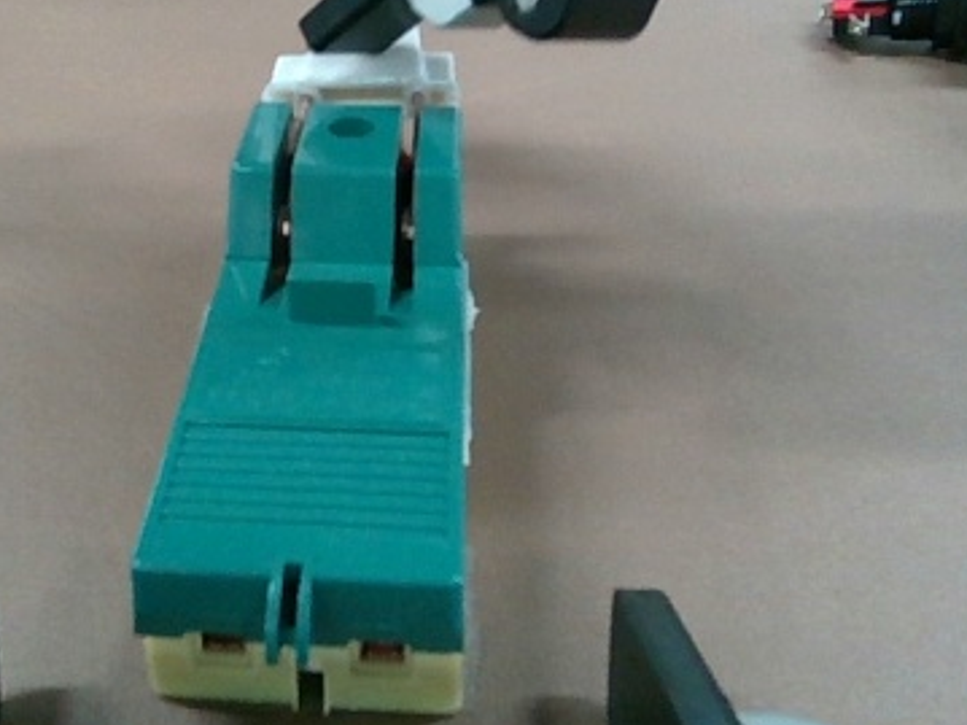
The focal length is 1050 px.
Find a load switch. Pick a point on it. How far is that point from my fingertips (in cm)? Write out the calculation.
Where the fingertips would meet: at (301, 651), depth: about 16.4 cm
Load switch: at (313, 467), depth: about 14.3 cm
Forward = object depth - fingertip depth = 14.3 - 16.4 = -2.1 cm
Right of the fingertips: about 0.3 cm
Down from the fingertips: about -3.3 cm
Total distance = sqrt(forward^2 + right^2 + down^2) = sqrt((-2.1)^2 + 0.3^2 + (-3.3)^2) = 3.9 cm
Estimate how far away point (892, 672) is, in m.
0.15
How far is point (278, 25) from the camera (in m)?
0.36
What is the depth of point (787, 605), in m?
0.16
